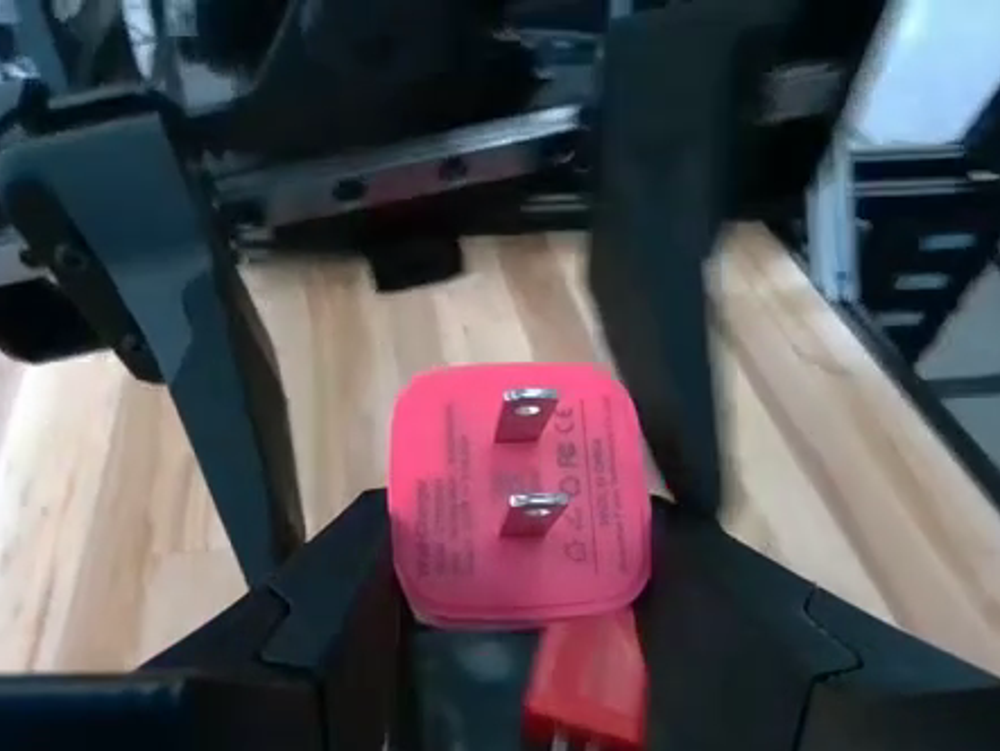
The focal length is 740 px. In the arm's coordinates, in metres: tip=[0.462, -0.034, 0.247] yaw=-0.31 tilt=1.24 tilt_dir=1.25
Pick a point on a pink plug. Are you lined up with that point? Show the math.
Pink plug: at (521, 498)
Spot straight below the gripper: (520, 540)
Error right in the picture ≈ -0.002 m
Error up in the picture ≈ -0.010 m, after correcting for the viewing angle (in raw pixels, the point is above the landing spot)
Picture right, in the arm's axes = (cos(yaw), sin(yaw)) = (cos(-0.31), sin(-0.31)) = (0.952, -0.305)
Picture up, in the arm's axes = (-sin(yaw), cos(yaw)) = (0.305, 0.952)
Move = error right × picture right + error up × picture up = -0.002 × (0.952, -0.305) + (-0.010) × (0.305, 0.952) = (-0.005, -0.009) m
Goal = tip + move = (0.462, -0.034) + (-0.005, -0.009) = (0.457, -0.043) m
Length of the move = √((-0.005)² + (-0.009)²) = 0.010 m
Lined up (within 0.02 m)? 0.010 < 0.02, so yes
